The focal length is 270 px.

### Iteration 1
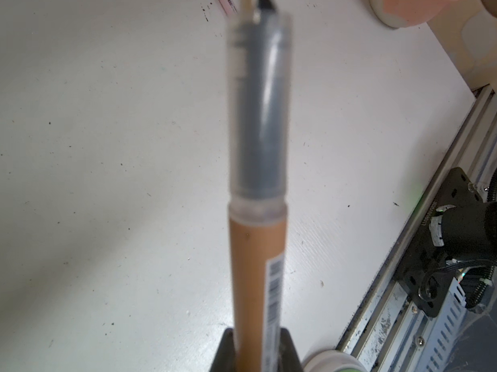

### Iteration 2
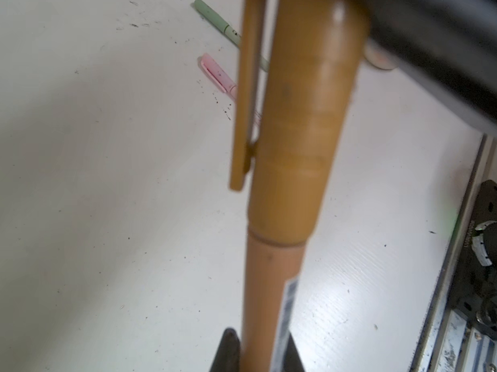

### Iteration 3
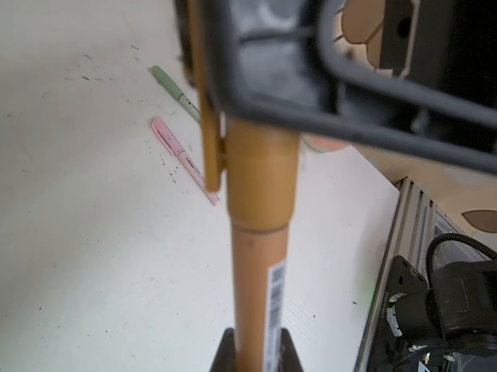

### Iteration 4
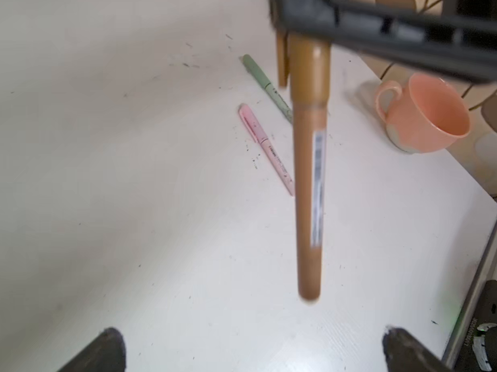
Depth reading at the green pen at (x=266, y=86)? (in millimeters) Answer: about 402 mm
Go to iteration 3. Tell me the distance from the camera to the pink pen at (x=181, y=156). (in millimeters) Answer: about 361 mm
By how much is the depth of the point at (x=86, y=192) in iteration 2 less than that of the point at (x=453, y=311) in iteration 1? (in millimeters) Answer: 52 mm
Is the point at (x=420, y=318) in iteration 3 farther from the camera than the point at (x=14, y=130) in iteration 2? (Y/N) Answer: Y
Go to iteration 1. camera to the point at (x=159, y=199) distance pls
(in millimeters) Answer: about 227 mm
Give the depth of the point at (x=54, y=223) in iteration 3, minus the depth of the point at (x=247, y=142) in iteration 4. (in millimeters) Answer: -93 mm
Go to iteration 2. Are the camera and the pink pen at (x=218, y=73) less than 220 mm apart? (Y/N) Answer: N
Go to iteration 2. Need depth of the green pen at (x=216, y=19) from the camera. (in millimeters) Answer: about 377 mm
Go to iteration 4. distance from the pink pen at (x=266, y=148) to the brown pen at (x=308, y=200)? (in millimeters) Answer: about 270 mm
